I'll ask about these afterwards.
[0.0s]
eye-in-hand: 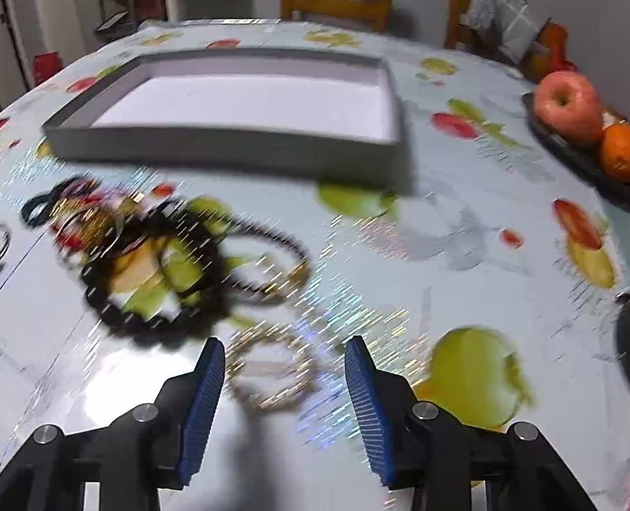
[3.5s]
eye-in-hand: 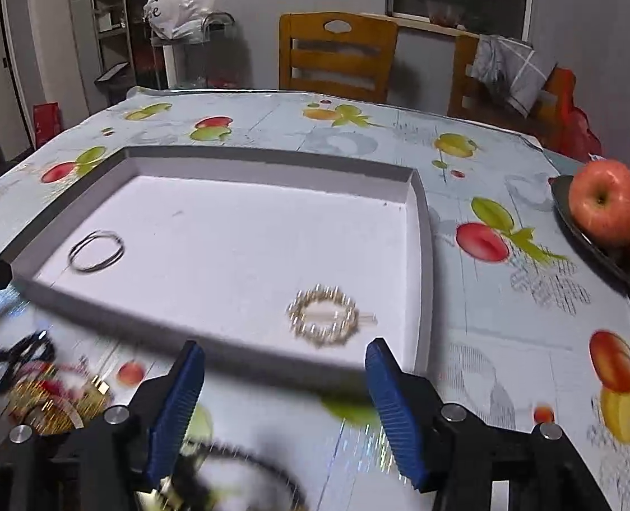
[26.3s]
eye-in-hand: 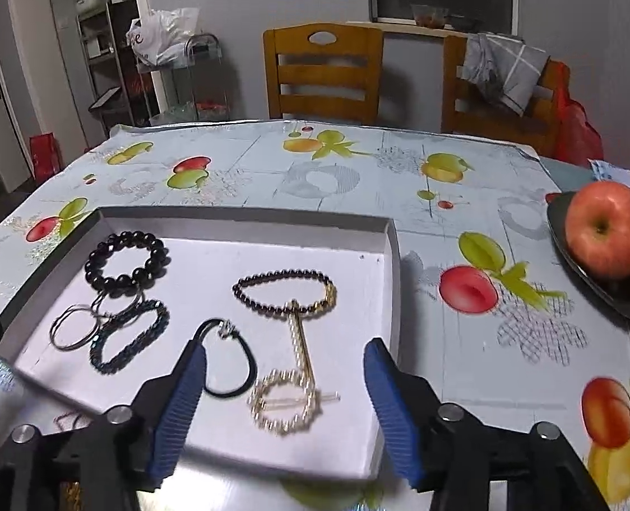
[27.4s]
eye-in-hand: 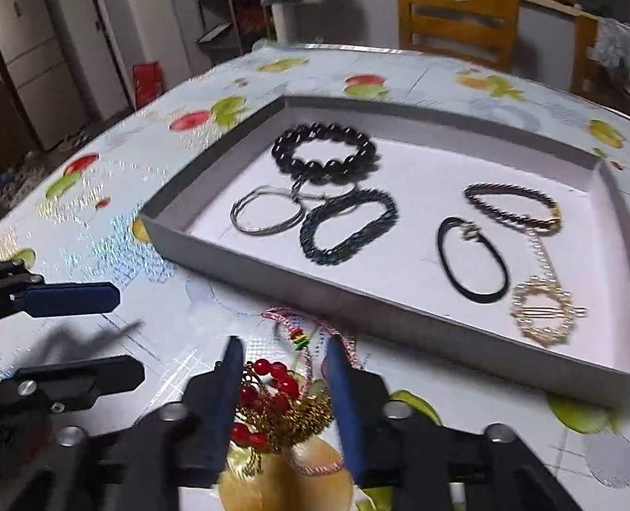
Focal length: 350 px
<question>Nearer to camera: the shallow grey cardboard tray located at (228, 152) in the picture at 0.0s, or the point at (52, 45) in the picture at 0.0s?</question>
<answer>shallow grey cardboard tray located at (228, 152) in the picture at 0.0s</answer>
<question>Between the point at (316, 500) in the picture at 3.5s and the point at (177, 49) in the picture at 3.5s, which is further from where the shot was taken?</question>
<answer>point at (177, 49) in the picture at 3.5s</answer>
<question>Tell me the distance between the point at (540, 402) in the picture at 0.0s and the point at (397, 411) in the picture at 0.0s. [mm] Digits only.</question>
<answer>118</answer>
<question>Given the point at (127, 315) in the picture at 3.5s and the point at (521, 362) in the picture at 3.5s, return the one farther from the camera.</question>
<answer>point at (521, 362) in the picture at 3.5s</answer>
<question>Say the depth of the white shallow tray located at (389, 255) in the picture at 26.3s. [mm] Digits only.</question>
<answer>247</answer>
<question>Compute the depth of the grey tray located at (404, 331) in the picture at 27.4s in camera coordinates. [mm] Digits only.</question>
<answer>144</answer>
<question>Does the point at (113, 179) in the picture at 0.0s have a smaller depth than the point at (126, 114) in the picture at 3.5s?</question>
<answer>Yes.</answer>
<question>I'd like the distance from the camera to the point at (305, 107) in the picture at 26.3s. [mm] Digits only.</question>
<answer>1123</answer>
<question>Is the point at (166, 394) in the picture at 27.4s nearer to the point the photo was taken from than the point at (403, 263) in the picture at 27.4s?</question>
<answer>Yes.</answer>
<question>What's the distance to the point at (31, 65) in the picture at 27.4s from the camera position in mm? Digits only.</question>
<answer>1961</answer>
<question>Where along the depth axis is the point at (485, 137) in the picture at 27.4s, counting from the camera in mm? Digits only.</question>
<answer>244</answer>
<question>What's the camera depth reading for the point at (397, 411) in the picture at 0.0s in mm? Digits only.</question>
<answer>78</answer>
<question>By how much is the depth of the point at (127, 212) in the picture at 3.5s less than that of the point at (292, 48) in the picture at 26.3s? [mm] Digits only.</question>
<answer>738</answer>
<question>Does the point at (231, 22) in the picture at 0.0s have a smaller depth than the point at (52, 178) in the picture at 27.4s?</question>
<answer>No.</answer>
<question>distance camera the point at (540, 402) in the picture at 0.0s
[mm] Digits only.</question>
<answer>137</answer>
